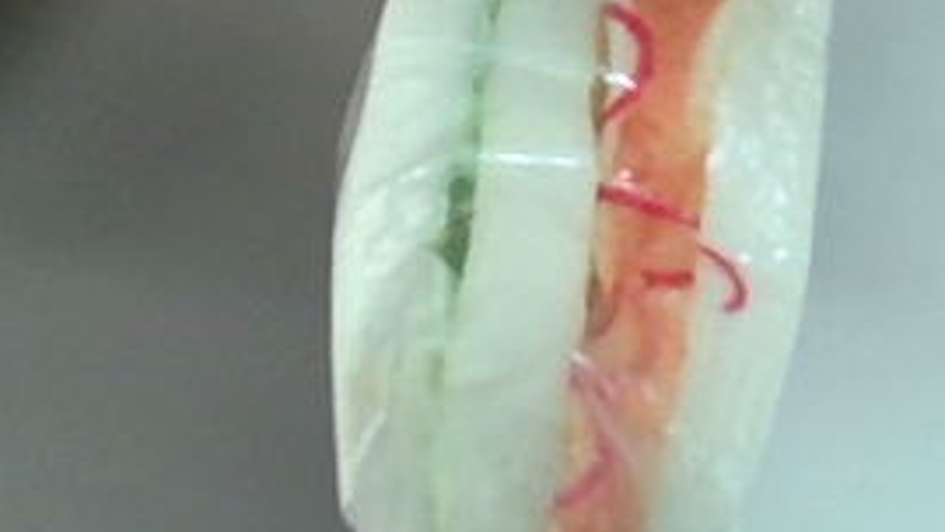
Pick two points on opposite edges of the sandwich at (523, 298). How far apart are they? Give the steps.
Actual span ≈ 4.5 cm
Opposite edges: (332, 280), (795, 324)
Span in the image = √((795 − 332)² + (324 − 280)²) = 465 px
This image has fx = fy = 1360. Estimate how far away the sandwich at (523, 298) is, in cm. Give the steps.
Distance from the camera = focal length × actual span ÷ span in the image = 1360 × 4.5 ÷ 465 = 13.2 cm
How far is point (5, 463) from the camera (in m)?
0.364
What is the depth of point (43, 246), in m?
0.338
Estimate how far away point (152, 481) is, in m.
0.362
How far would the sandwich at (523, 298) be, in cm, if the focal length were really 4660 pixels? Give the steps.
Distance from the camera = focal length × actual span ÷ span in the image = 4660 × 4.5 ÷ 465 = 45.1 cm
